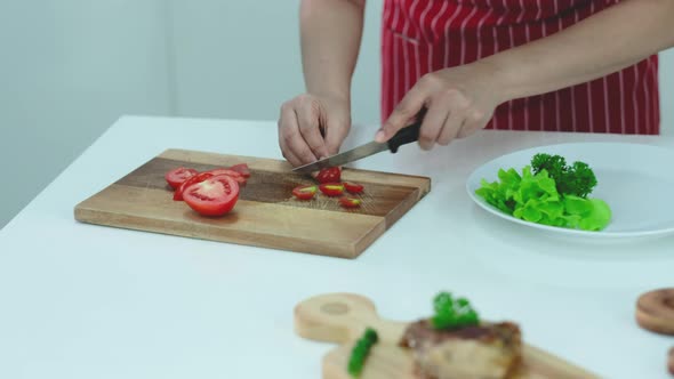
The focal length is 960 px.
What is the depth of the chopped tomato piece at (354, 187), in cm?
136.3
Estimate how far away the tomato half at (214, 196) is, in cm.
127.1
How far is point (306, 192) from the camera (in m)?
1.330
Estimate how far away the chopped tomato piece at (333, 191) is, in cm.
134.2
